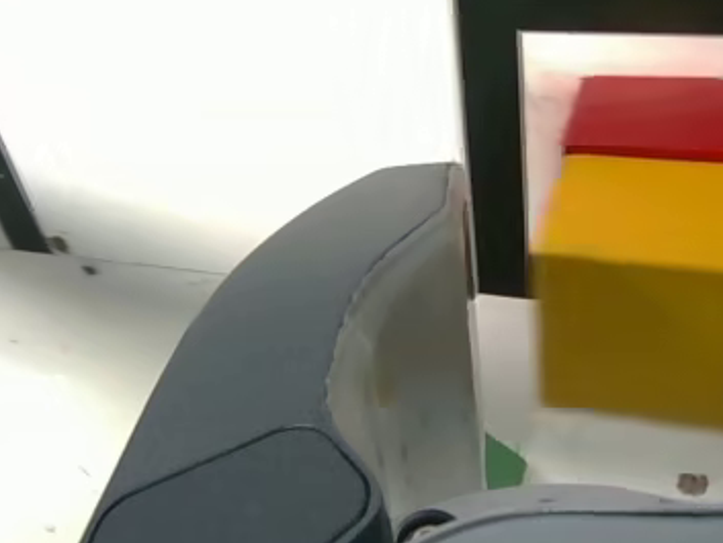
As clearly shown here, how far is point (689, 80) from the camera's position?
0.191m

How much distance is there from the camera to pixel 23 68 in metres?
0.272

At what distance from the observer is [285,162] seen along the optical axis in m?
0.255

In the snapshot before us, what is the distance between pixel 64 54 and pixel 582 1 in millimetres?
164

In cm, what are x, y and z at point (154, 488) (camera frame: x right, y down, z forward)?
(-1.8, 1.9, 7.5)

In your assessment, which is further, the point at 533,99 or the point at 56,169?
the point at 56,169

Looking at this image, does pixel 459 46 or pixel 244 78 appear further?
pixel 244 78

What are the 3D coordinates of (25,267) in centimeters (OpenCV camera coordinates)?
(-13.2, -0.2, 33.4)

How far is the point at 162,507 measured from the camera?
73 mm

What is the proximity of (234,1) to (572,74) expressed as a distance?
9.7 centimetres

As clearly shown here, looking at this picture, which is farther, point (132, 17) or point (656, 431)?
point (656, 431)

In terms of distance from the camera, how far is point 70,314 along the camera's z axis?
342 millimetres

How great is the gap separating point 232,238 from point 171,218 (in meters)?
0.023

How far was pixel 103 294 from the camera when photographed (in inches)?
12.85

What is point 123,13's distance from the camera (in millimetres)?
244

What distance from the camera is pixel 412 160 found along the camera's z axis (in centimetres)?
23.8

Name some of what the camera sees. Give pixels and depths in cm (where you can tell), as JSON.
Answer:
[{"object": "red cube", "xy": [658, 121], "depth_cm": 17.5}, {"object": "yellow cube", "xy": [650, 283]}]

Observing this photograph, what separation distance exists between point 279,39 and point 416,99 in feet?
0.140
